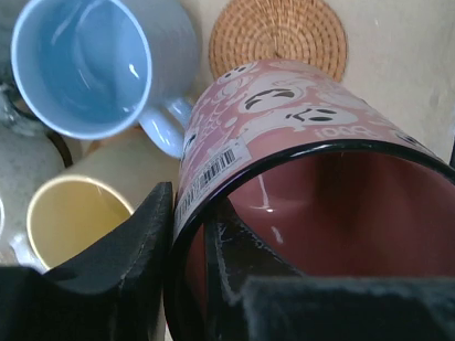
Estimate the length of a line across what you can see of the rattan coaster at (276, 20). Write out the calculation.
Real size ~ 9.4 cm
Edges: (213, 29), (344, 32)
Size in pixels = sqrt((344 - 213)**2 + (32 - 29)**2) = 131 px
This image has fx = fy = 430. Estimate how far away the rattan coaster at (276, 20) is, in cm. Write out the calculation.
Distance from the camera = focal length * real size / size in pixels = 430 * 9.4 / 131 = 30.9 cm
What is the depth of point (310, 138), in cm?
10.4
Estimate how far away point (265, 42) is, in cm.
31.0
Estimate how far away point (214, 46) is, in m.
0.32
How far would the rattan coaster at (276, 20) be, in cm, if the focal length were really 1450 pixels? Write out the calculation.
Distance from the camera = focal length * real size / size in pixels = 1450 * 9.4 / 131 = 104.0 cm
